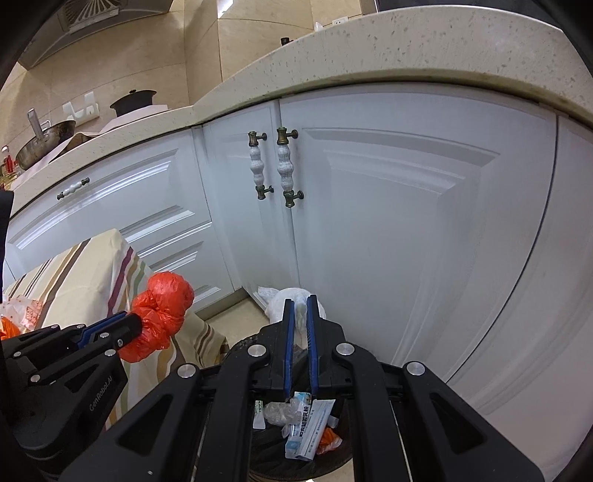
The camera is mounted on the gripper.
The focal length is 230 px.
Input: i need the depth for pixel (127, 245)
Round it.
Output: 35 centimetres
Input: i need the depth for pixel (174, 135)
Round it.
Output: 52 centimetres
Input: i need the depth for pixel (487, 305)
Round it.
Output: 17 centimetres
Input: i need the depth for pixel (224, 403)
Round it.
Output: 5 centimetres
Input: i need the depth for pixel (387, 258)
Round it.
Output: 26 centimetres
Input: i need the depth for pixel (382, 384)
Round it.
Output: 6 centimetres
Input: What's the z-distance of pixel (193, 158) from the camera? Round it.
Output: 59 centimetres
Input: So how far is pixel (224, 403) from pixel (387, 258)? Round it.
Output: 24 centimetres
